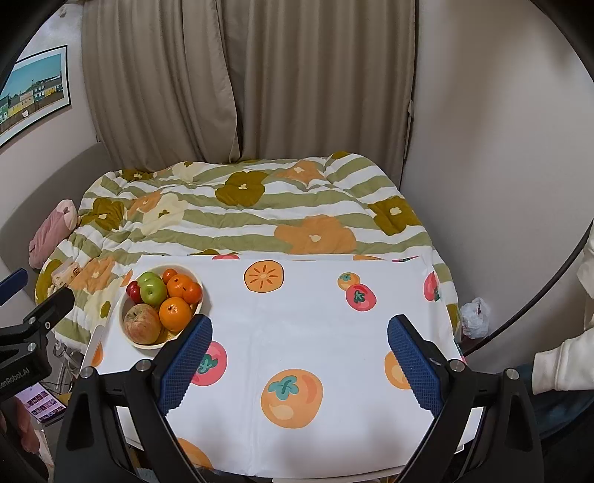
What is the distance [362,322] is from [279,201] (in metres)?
0.66

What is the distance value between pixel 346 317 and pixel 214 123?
1.18 m

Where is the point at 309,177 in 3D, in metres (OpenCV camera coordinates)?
(0.063, -0.389, 1.114)

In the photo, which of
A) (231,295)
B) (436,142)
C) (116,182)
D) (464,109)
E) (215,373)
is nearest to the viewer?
(215,373)

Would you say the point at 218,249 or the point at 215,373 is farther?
the point at 218,249

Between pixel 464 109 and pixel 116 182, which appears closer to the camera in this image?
pixel 464 109

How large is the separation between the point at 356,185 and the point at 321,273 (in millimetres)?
725

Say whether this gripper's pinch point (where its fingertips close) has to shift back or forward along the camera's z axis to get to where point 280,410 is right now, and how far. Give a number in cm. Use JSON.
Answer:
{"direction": "forward", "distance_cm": 14.2}

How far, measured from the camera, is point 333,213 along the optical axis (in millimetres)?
865

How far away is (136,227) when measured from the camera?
86.2cm

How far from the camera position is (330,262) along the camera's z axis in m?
0.48

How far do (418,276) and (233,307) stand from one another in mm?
380

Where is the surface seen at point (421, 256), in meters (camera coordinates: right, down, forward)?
(0.278, 0.005, 0.458)

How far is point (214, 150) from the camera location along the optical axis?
1177 mm

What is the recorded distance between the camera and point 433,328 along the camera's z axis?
0.34 m

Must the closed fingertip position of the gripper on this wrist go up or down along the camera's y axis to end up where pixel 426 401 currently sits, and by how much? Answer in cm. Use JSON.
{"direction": "down", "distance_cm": 2.2}

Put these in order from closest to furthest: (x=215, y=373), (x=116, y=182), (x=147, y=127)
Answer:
(x=215, y=373) → (x=116, y=182) → (x=147, y=127)

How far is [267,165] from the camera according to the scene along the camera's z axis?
1.23m

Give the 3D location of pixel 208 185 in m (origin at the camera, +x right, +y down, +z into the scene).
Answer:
(-0.455, -0.347, 1.064)

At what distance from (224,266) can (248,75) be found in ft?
3.52

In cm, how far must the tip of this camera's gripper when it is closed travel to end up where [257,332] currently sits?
26.5

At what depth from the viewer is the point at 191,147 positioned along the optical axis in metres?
1.20

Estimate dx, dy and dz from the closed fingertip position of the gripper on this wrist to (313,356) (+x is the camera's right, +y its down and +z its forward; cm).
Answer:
(2.5, 12.5, 20.7)

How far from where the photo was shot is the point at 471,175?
687 millimetres

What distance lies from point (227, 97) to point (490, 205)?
1.27 metres

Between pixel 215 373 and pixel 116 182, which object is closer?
pixel 215 373

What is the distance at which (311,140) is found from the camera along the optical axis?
1.26 meters
